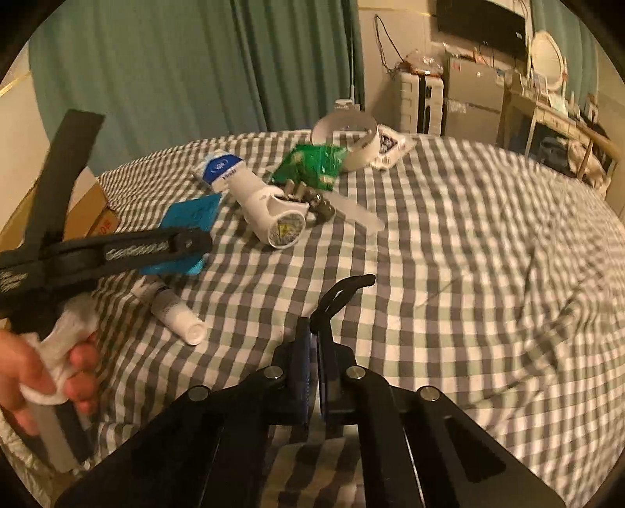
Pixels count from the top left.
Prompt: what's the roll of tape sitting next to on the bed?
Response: The roll of tape is next to a shiny green packet.

Prompt: I want to know how far the small packet @ x=393, y=147 is from pixel x=268, y=403.
Response: 291 millimeters

Prompt: Pick the farther one: pixel x=191, y=384 or pixel x=472, y=405.
Response: pixel x=191, y=384

Prompt: Please tell me the depth of the small packet @ x=393, y=147 as seen from the camera.
Response: 261 millimeters

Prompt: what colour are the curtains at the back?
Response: muted green-teal

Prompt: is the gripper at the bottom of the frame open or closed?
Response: closed, or very nearly

